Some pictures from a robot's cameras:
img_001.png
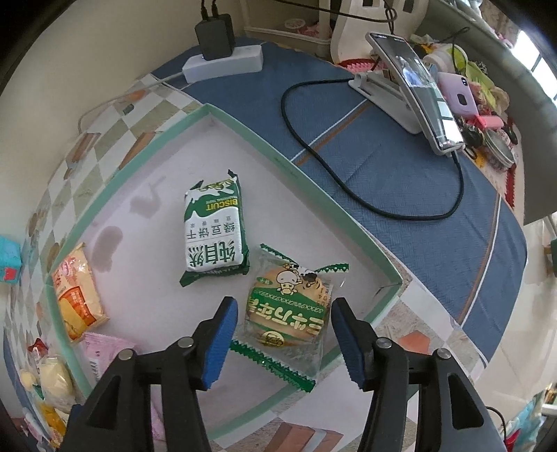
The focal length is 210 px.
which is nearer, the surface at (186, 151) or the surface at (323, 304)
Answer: The surface at (323, 304).
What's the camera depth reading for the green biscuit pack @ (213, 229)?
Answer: 13.6 centimeters.
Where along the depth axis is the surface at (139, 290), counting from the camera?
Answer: 15.4 centimeters.
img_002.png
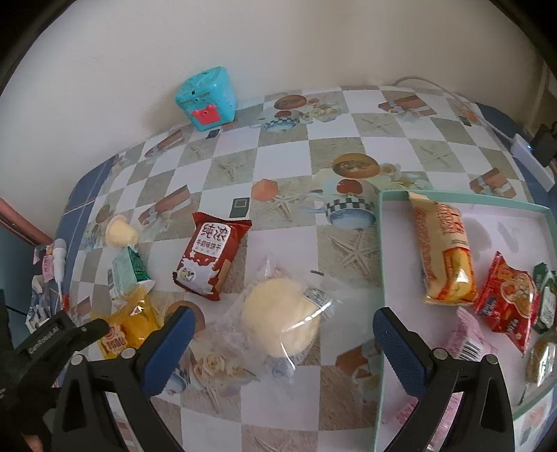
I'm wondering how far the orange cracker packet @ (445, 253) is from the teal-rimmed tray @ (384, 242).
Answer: 5.8 centimeters.
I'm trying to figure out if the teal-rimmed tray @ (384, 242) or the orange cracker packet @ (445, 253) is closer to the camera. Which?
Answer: The orange cracker packet.
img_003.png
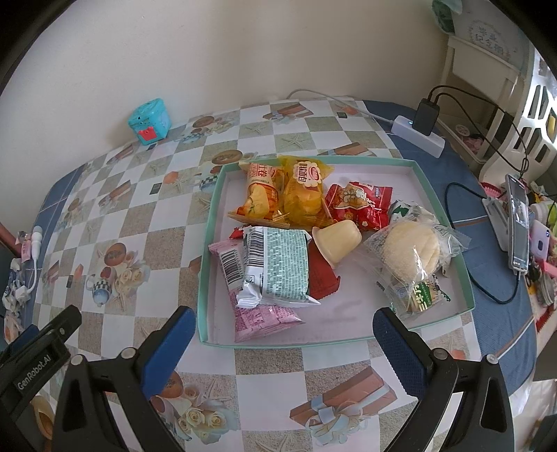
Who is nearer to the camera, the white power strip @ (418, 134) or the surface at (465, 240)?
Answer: The surface at (465, 240).
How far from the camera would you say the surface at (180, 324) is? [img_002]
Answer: 8.8 centimeters.
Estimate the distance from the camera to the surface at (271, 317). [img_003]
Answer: 17.9 centimeters.
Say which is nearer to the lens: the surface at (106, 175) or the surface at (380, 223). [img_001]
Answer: The surface at (380, 223).
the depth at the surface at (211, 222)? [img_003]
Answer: 24.0 centimeters.
